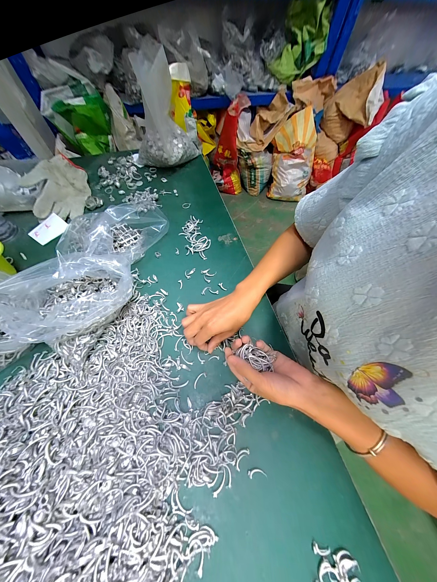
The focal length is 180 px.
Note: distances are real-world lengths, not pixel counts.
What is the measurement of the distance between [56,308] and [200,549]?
1.220 ft

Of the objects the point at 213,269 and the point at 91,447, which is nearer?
the point at 91,447

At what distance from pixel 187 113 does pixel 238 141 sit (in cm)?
42.7

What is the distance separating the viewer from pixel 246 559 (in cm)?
22.1

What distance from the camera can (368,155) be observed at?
7.68 inches

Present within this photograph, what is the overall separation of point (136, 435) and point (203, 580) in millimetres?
169

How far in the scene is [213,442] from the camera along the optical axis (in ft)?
0.874

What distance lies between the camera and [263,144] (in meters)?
1.458

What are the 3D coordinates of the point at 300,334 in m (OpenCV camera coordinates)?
(0.128, 0.068, 0.289)

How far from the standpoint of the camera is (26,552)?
18.5cm

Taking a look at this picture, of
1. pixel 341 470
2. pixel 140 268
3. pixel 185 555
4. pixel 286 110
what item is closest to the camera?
pixel 185 555

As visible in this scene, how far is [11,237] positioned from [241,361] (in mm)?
582

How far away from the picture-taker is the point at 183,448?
260 mm

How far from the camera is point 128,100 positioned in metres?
1.136

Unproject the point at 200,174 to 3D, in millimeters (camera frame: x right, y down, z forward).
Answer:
(-56, -364, 574)

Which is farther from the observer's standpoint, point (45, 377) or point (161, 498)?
point (45, 377)

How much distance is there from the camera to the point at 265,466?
259mm

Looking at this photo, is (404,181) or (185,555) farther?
(185,555)

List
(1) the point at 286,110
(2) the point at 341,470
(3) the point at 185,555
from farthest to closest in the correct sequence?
(1) the point at 286,110
(2) the point at 341,470
(3) the point at 185,555

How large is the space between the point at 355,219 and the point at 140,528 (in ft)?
1.378

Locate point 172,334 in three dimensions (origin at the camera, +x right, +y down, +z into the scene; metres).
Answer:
(-0.084, 0.080, 0.338)

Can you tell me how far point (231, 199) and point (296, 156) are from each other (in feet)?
1.941

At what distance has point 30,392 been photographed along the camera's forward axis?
27.4 cm
